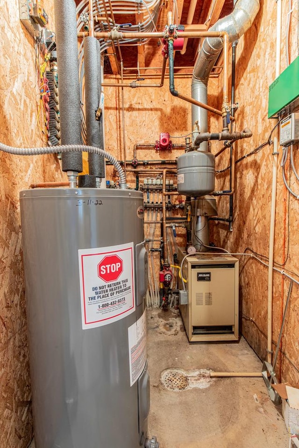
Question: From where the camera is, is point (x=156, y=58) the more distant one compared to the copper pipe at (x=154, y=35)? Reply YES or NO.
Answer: YES

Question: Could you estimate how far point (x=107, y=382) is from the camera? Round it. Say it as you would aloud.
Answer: one hundred four centimetres

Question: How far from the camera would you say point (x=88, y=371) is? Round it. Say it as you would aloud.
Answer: one hundred one centimetres

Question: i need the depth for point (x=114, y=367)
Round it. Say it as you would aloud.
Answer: one hundred five centimetres

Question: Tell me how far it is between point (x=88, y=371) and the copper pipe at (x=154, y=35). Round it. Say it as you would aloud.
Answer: two hundred thirty-two centimetres

